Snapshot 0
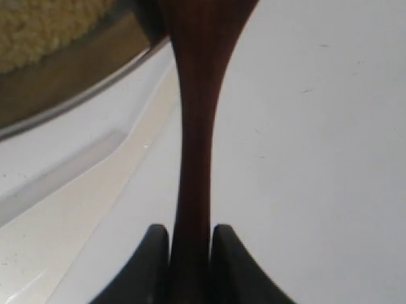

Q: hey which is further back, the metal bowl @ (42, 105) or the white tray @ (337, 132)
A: The white tray
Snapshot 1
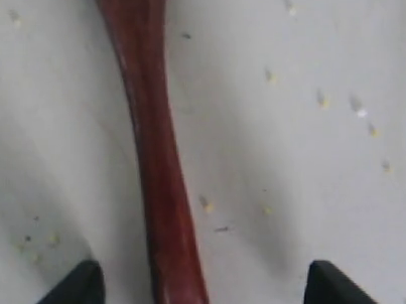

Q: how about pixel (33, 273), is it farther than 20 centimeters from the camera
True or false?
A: False
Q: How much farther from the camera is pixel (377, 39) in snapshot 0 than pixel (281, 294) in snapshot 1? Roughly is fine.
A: 21 centimeters
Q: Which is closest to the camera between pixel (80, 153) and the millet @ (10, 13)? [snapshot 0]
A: The millet @ (10, 13)
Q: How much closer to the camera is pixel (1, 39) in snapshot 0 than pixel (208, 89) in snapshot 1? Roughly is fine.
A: 4 centimeters
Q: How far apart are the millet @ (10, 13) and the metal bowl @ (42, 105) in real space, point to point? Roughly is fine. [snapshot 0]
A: 2 centimeters
